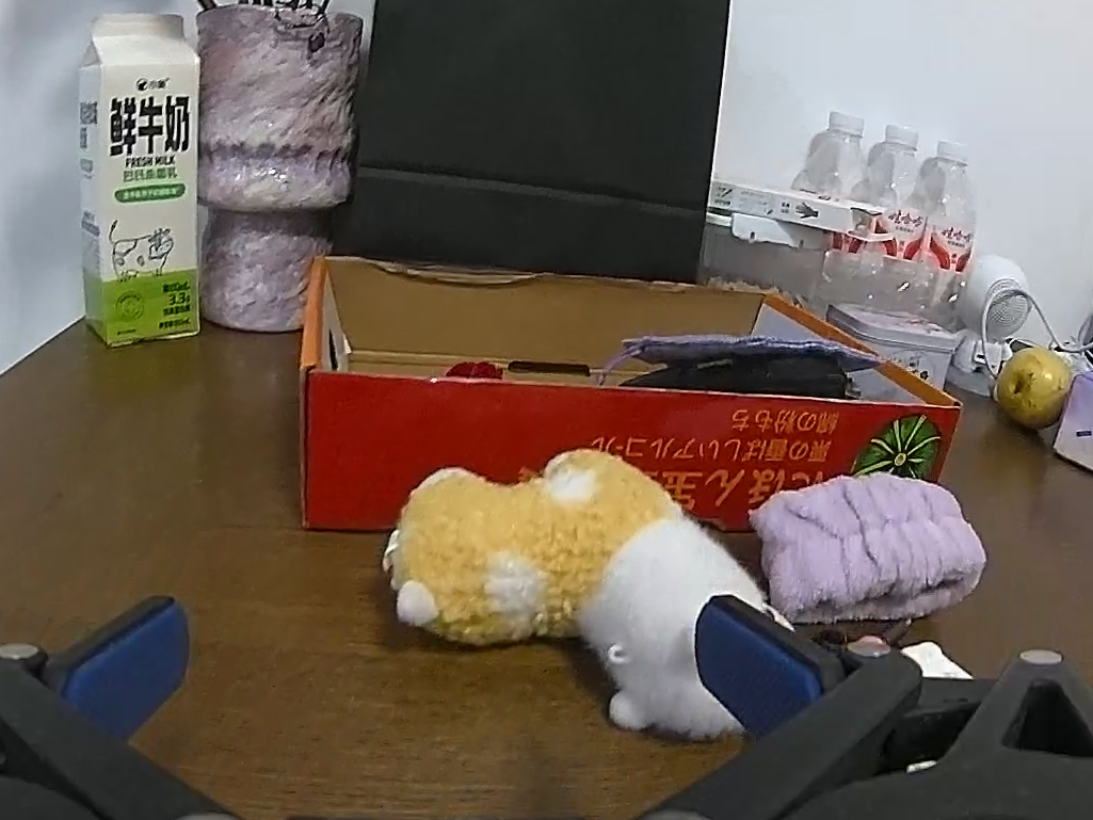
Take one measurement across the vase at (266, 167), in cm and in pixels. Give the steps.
Real span ~ 11.0 cm
Opposite edges: (198, 167), (351, 167)
Apparent span = 351 - 198 = 153 px
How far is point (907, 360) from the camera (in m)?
0.559
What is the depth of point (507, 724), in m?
0.232
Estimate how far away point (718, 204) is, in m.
0.563
